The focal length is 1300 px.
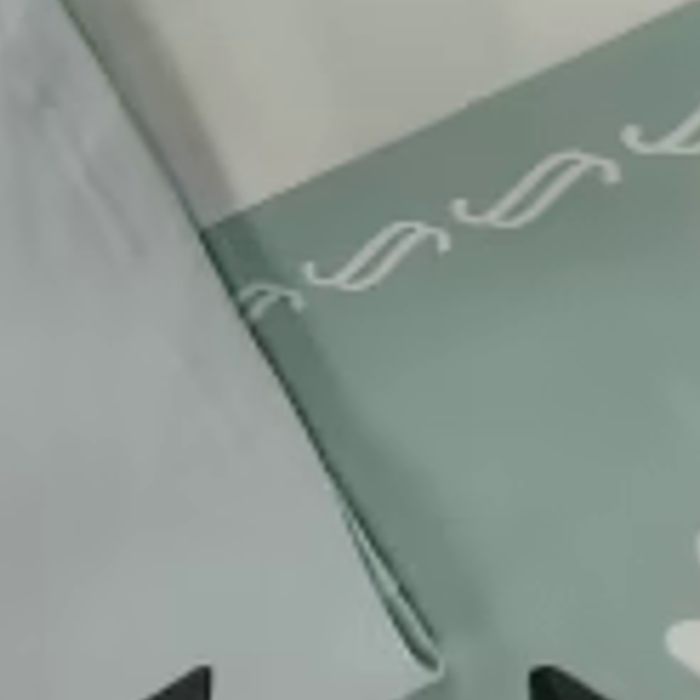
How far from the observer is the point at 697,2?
0.227m

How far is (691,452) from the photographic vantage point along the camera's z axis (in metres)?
0.240

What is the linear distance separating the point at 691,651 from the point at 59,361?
154 mm

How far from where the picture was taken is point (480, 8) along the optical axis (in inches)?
9.61

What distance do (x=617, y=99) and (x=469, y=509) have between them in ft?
0.278

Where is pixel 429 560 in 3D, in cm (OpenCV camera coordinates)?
(1.7, 4.4, 26.9)

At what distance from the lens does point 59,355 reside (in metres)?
0.302

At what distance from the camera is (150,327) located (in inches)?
11.33

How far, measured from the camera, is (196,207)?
0.280 metres

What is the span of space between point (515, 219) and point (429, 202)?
0.018 meters

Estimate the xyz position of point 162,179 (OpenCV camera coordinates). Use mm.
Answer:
(-40, -36, 280)

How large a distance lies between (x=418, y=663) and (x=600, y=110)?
120 mm

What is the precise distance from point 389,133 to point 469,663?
0.110 m

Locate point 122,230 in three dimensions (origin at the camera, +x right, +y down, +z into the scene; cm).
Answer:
(-5.0, -2.6, 28.7)

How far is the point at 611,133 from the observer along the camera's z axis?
0.775 feet

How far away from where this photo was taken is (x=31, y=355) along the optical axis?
30.6cm

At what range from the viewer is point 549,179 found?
0.796 feet

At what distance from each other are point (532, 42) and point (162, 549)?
141 mm
